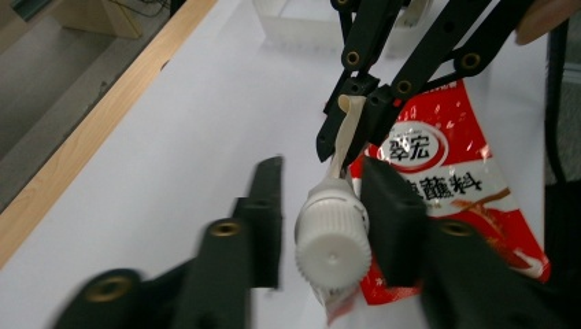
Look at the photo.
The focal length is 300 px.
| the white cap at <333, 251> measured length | 3.3 cm |
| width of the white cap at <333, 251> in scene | 1.8 cm |
